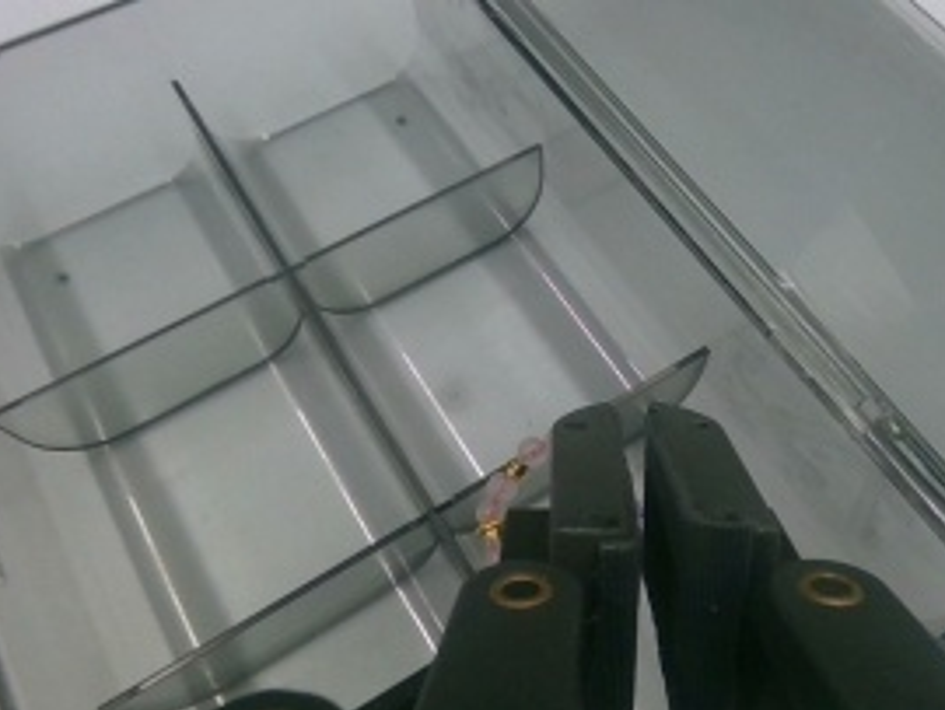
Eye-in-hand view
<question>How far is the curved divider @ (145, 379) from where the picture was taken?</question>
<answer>15.2 cm</answer>
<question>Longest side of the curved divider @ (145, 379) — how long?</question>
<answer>11.8 cm</answer>
